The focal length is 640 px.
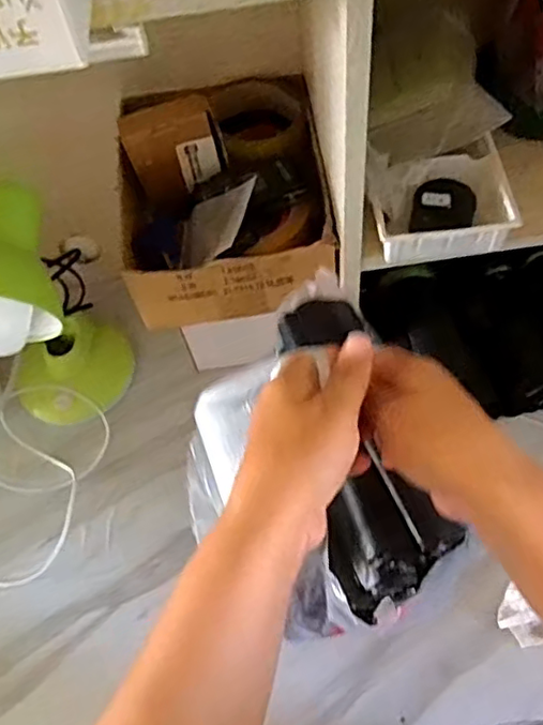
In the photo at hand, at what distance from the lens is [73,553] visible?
67.6 centimetres

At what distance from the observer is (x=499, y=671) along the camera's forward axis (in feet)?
1.890

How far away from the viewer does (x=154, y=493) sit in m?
0.732

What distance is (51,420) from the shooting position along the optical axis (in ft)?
2.446

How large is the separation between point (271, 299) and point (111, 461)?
0.289 metres

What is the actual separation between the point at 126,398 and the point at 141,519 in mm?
145

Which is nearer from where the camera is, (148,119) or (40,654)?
(148,119)

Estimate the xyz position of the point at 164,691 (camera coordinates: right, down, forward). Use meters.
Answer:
(-0.045, 0.139, 0.271)

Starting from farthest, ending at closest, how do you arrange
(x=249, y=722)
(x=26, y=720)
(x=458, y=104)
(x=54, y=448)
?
(x=54, y=448) → (x=26, y=720) → (x=458, y=104) → (x=249, y=722)

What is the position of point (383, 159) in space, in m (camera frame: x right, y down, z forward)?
(0.089, -0.161, 0.508)

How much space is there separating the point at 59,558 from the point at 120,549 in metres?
0.063

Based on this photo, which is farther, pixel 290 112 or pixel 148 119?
pixel 290 112

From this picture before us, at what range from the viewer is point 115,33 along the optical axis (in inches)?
14.50

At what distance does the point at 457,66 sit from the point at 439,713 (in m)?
0.564

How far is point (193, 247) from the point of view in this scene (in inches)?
23.03

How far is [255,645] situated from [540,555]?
0.141m

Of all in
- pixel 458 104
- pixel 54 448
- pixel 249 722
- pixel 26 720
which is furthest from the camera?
pixel 54 448

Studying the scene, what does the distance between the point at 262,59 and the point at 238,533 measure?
1.660ft

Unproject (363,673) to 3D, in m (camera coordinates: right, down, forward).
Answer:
(0.088, 0.297, 0.606)

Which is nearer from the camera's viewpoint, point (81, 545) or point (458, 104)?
point (458, 104)

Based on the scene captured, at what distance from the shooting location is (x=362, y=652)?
24.19 inches

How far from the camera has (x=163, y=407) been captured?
76.8 centimetres

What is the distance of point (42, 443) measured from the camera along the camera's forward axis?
0.742m
